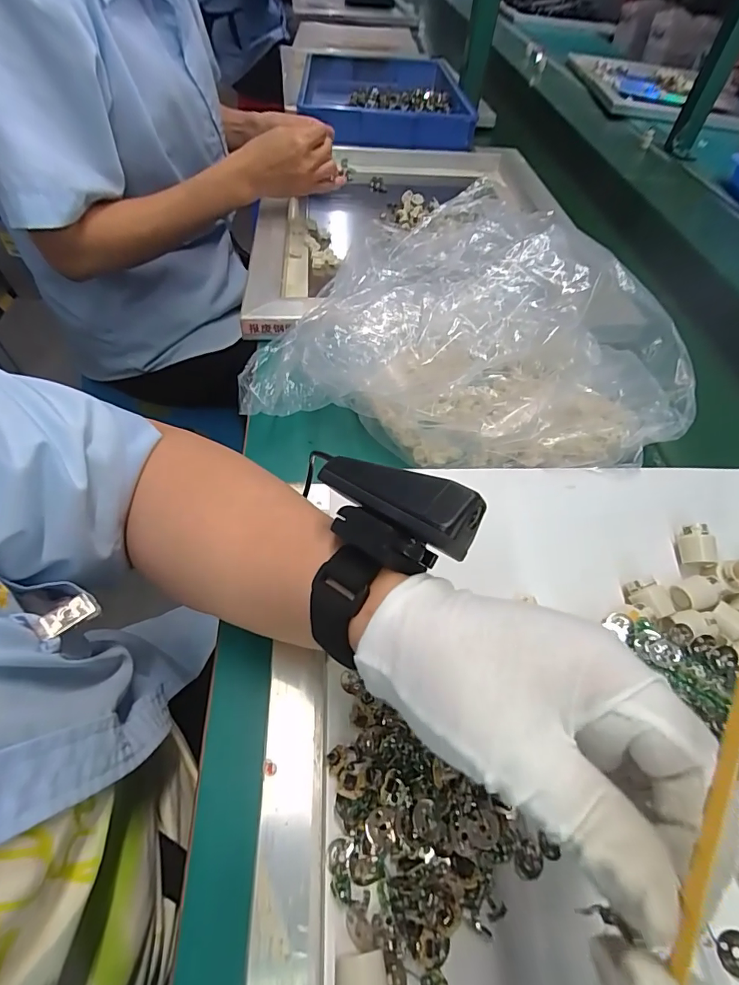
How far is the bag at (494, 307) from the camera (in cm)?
38.2
